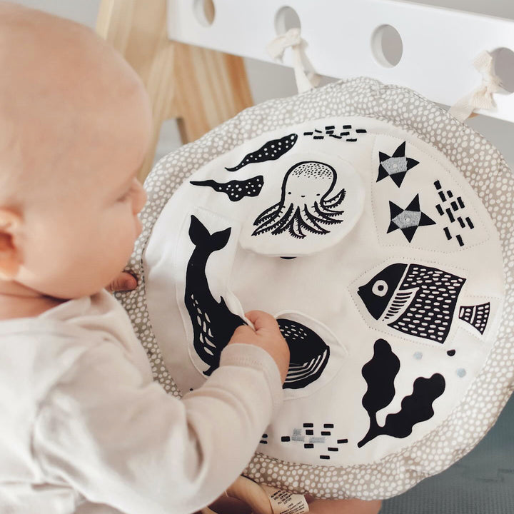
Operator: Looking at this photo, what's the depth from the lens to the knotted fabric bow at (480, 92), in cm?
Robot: 97.6
